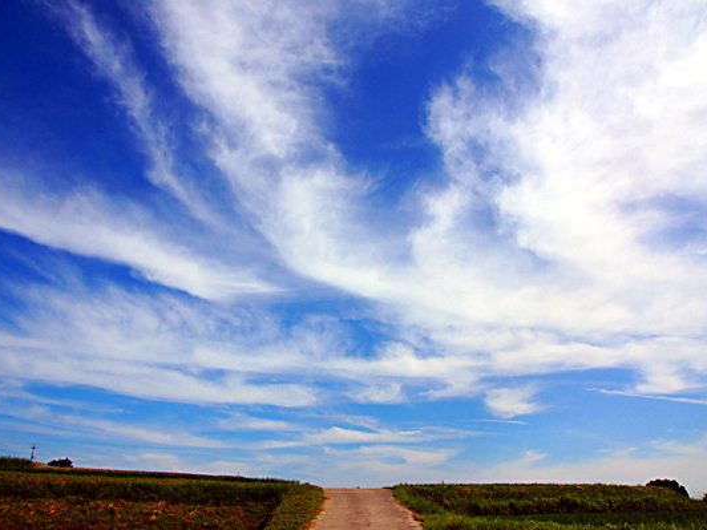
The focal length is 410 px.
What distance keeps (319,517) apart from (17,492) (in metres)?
20.8

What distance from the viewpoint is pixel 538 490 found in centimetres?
3318

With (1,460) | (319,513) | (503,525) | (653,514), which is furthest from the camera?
(1,460)

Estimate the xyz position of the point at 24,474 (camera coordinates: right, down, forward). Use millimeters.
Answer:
(-23497, 14970, 28397)

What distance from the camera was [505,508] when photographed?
29313 mm

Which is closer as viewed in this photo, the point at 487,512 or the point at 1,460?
the point at 487,512

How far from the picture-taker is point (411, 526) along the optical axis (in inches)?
761

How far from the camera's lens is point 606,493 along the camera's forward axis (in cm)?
3435

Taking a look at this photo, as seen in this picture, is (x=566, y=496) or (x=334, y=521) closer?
(x=334, y=521)

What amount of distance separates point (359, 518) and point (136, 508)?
13738mm

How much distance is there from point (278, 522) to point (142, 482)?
14.1 m

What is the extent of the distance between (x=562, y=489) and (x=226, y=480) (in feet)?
91.8

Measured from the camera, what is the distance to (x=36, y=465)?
3782cm

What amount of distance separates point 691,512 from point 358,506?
83.0 feet

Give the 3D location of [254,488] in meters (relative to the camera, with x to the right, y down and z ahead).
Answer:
(-7.05, 15.77, 28.59)

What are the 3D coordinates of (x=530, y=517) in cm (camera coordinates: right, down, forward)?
(1105, 1580, 2582)

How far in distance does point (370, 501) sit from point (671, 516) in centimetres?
1998

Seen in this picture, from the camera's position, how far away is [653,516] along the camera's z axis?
27.5 m

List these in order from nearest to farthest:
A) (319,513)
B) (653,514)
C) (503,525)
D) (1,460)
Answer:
(503,525) → (319,513) → (653,514) → (1,460)

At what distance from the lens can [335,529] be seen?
18967 millimetres

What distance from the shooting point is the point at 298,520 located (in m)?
20.3

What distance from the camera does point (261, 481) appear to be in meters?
33.1

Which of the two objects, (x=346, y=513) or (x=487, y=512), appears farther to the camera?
(x=487, y=512)
